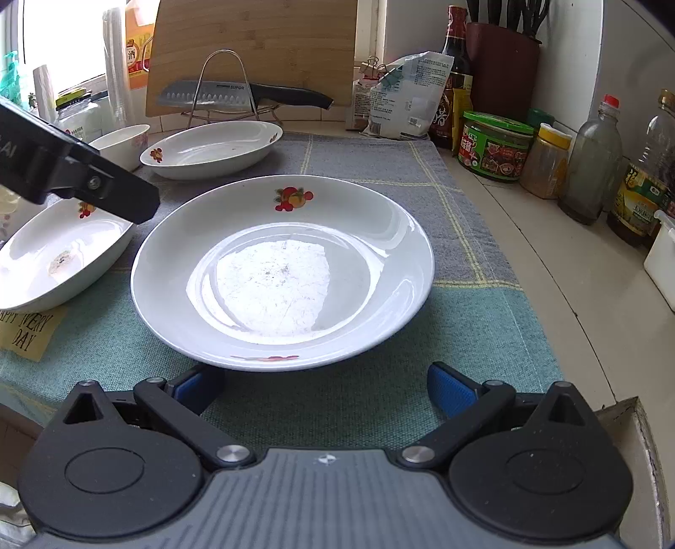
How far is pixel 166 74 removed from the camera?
385 mm

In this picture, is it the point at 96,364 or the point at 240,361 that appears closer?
the point at 240,361

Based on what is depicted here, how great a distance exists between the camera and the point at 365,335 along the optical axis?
0.143m

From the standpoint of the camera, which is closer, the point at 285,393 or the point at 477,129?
the point at 285,393

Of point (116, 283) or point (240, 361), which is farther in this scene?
point (116, 283)

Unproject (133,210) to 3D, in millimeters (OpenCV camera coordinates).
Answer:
(-82, -33, 110)

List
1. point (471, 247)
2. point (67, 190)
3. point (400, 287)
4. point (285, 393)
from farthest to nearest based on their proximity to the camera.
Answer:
point (471, 247) → point (400, 287) → point (285, 393) → point (67, 190)

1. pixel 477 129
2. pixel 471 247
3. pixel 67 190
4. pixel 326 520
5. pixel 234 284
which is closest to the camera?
pixel 326 520

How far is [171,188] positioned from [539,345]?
1.212 ft

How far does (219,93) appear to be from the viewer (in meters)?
0.400

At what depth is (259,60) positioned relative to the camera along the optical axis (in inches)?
15.14

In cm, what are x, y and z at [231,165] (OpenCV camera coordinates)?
(-9.9, -12.8, 29.5)

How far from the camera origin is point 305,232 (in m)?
0.231

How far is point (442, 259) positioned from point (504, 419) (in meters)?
0.163

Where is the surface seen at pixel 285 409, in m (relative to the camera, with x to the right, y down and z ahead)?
(-0.019, 0.056, 0.138)

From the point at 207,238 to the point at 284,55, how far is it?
365 mm

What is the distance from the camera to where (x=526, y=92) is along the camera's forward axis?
35.5cm

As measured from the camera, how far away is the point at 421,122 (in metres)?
0.400

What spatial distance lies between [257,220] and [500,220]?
9.23 inches

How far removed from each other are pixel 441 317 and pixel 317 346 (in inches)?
3.17

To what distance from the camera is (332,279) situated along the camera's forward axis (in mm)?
195

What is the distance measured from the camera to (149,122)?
1.655 ft

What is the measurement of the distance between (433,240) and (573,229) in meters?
0.216
